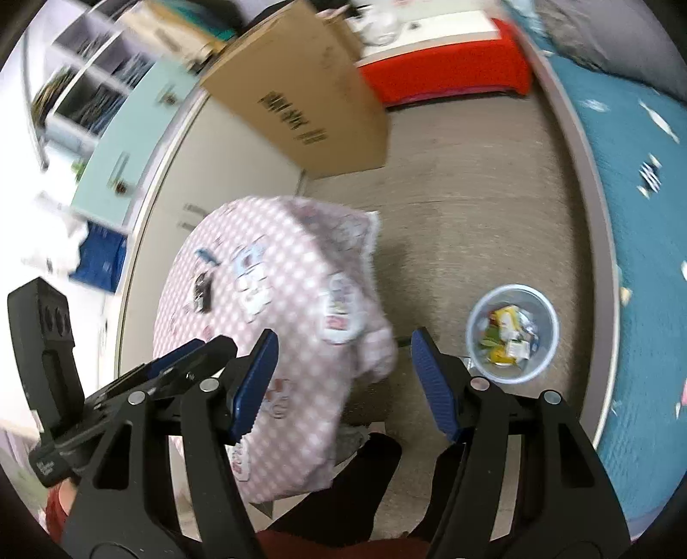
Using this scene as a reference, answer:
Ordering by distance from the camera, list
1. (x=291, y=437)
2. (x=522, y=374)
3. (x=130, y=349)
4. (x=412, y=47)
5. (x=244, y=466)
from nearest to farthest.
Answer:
(x=291, y=437), (x=244, y=466), (x=522, y=374), (x=130, y=349), (x=412, y=47)

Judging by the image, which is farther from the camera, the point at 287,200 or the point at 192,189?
the point at 192,189

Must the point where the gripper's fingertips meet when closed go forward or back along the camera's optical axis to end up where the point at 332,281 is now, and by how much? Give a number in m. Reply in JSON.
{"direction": "forward", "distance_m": 0.187}

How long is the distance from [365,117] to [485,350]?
40.14 inches

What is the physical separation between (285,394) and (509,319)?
2.254 ft

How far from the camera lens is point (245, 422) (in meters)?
0.070

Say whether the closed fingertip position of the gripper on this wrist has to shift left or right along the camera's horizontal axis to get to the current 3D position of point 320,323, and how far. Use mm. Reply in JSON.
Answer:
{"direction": "left", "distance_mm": 29}

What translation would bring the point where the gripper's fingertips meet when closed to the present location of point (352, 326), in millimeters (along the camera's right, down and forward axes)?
(7, 32, 161)

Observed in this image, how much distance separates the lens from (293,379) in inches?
11.55

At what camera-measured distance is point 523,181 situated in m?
0.843

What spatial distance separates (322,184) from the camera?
137.1 cm

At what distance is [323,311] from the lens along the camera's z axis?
11.69 inches

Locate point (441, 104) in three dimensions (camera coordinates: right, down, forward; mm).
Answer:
(499, -831, 1130)

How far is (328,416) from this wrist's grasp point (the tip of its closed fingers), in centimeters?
18.3

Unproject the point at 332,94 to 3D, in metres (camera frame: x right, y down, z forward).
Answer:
(-0.049, -0.625, 0.828)

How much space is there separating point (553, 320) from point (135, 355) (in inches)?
49.17

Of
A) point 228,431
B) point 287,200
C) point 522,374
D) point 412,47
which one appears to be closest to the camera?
point 228,431

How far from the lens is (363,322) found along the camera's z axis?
0.992 ft

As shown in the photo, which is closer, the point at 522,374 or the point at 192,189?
the point at 522,374

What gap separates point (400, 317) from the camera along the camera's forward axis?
0.964m

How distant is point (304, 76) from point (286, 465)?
3.372 ft

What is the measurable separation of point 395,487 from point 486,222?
1097 millimetres

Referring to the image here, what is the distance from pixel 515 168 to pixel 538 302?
0.625 m

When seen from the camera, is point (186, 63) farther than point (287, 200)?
Yes

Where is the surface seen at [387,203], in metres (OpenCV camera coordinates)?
(0.184, -0.269, 1.135)

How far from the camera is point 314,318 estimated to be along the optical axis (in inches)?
11.82

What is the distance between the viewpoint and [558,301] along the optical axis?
677 mm
